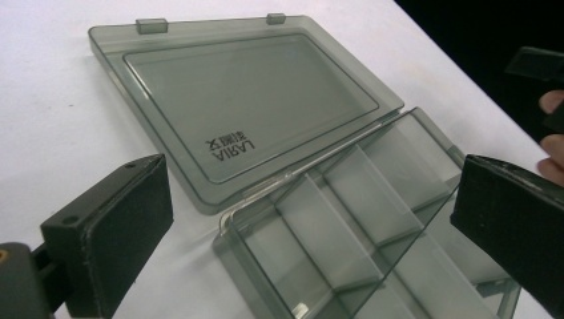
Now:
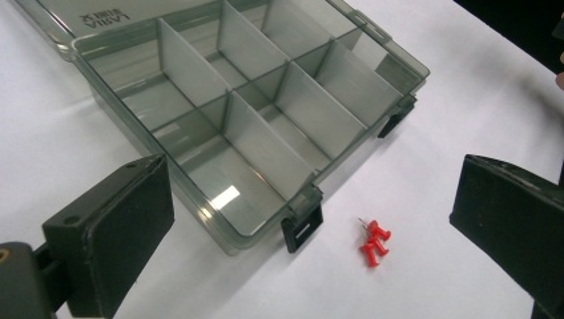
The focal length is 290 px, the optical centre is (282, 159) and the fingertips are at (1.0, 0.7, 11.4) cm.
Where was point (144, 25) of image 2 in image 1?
[286, 179]
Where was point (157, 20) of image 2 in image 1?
[302, 175]
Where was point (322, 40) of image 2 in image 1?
[434, 187]
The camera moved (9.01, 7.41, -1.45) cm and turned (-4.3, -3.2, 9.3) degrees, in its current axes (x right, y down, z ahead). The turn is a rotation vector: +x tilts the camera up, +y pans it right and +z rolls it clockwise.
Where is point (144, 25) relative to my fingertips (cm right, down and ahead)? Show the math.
In image 1: (286, 179)
Lens distortion: small
With the camera's turn undone = (286, 179) rotated by (4.3, 3.2, -9.3) degrees = (304, 155)
Parallax in x = 304 - 144 = 160 px
Pixels from centre = 304 - 282 = 22 px
Depth = (focal length * move right - pixels from centre * move ahead) / parallax = (290 * 9.01 - 22 * (-1.45)) / 160 = (2612.9 - (-31.9)) / 160 = 2644.8 / 160 = 16.5 cm
Right of the camera = (x - centre x) * depth / focal length = (144 - 282) * 16.5 / 290 = -7.9 cm
Down from the camera = (y - centre y) * depth / focal length = (25 - 159) * 16.5 / 290 = -7.6 cm
From the fingertips = (right, down, depth) - fingertips = (-7.9, -7.6, 16.5) - (1.0, 0.7, 11.4) = (-8.9, -8.3, 5.1) cm
Between the fingers? no
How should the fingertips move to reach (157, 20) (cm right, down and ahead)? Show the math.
In image 1: (302, 175)
Lens distortion: small
With the camera's turn undone = (302, 175) rotated by (4.3, 3.2, -9.3) degrees = (319, 149)
Parallax in x = 319 - 157 = 162 px
Pixels from centre = 319 - 282 = 37 px
Depth = (focal length * move right - pixels from centre * move ahead) / parallax = (290 * 9.01 - 37 * (-1.45)) / 162 = (2612.9 - (-53.65)) / 162 = 2666.55 / 162 = 16.5 cm
Right of the camera = (x - centre x) * depth / focal length = (157 - 282) * 16.5 / 290 = -7.1 cm
Down from the camera = (y - centre y) * depth / focal length = (20 - 159) * 16.5 / 290 = -7.9 cm
From the fingertips = (right, down, depth) - fingertips = (-7.1, -7.9, 16.5) - (1.0, 0.7, 11.4) = (-8.1, -8.6, 5.1) cm
Between the fingers? no
